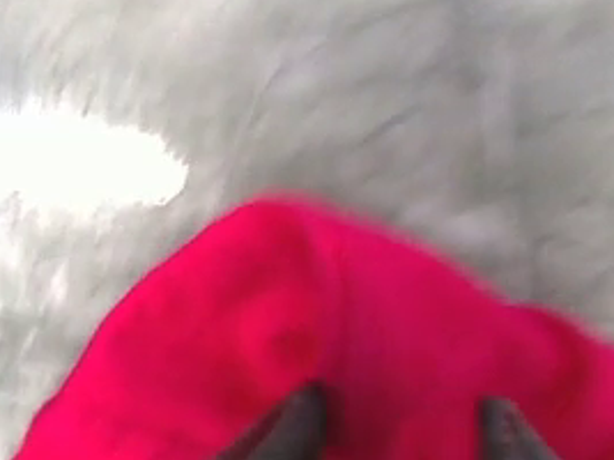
| pixel (104, 307) camera depth | 16.9cm |
| distance camera to the t-shirt @ (251, 300) | 15.5cm |
| spatial distance the t-shirt @ (251, 300) to pixel (205, 86) | 4.0cm |
| straight-line distance pixel (587, 88) to pixel (104, 307) | 9.9cm |
| distance camera to pixel (587, 88) | 17.1cm |
| sensor-to-pixel (205, 86) distance | 16.7cm |
| distance from camera to pixel (8, 97) | 16.5cm |
